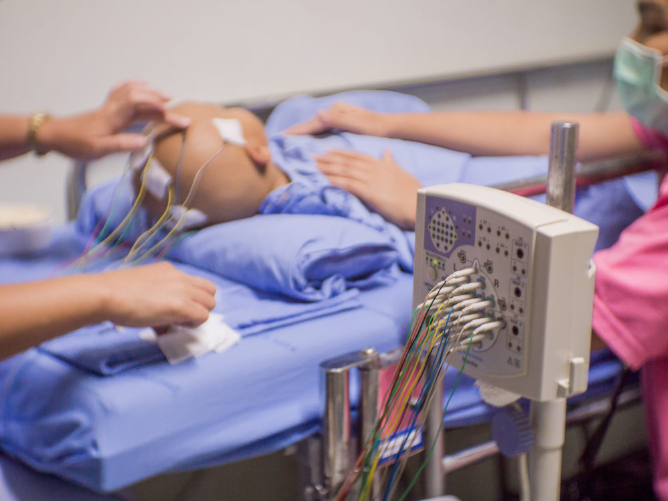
<question>I need to know which of the white plastic device housing and the blue folded blanket at [229, 304] is farther from the camera.</question>
<answer>The blue folded blanket.</answer>
<question>How long is the gold bracelet from one end to the other (m)?</question>
<answer>0.06 metres.</answer>
